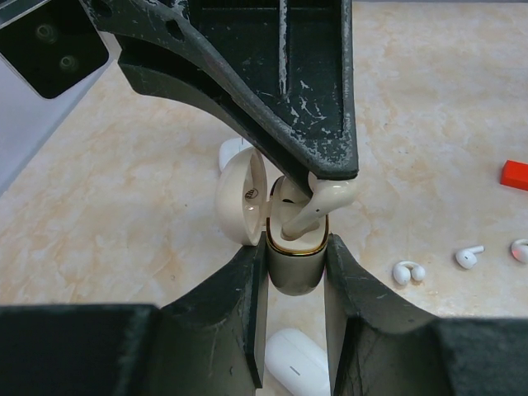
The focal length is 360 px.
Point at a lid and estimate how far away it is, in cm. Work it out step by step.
Pixel: (242, 185)
Endpoints: (237, 242), (244, 149)
Apparent span = √((244 - 237)² + (242 - 149)²) = 93 px
Real span ≈ 3.2 cm
Distance = focal length × real span / apparent span = 360 × 3.2 / 93 = 12.4 cm
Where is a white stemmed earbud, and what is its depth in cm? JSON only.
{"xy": [526, 247], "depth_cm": 32.1}
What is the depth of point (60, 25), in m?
0.161
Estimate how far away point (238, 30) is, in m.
0.129
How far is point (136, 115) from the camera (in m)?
0.506
